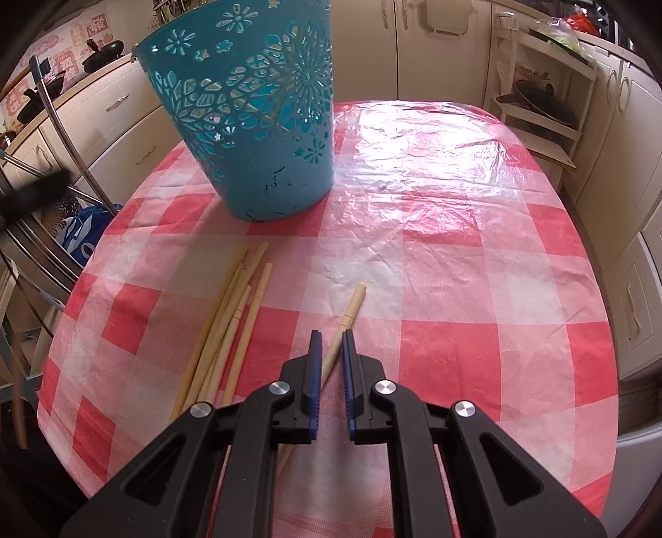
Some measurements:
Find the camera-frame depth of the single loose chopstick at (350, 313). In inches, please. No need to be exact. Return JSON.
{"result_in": 5}

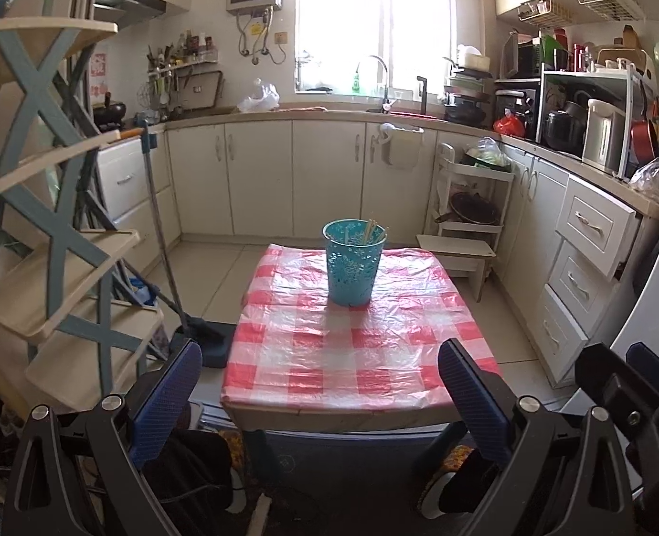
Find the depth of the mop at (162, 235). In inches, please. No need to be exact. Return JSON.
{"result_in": 27}

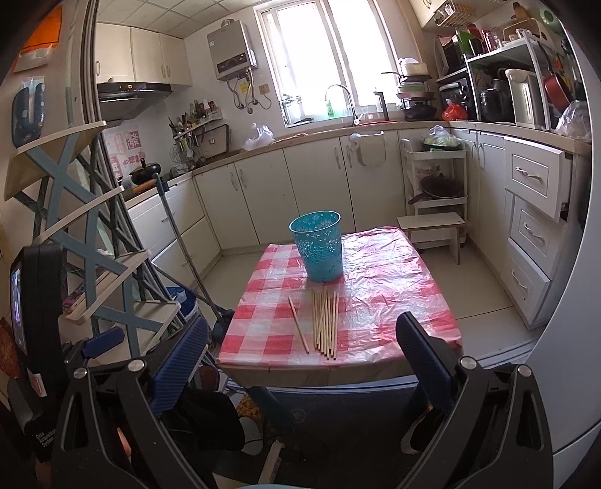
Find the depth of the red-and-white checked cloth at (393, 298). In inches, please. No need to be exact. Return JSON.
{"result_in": 19}

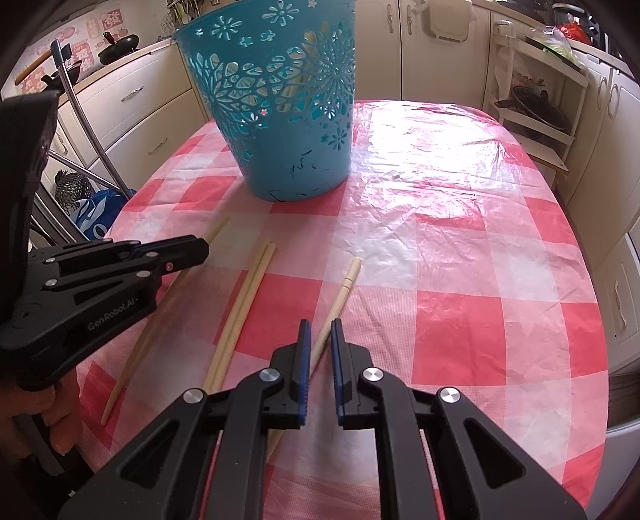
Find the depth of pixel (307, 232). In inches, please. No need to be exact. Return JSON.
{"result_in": 7}

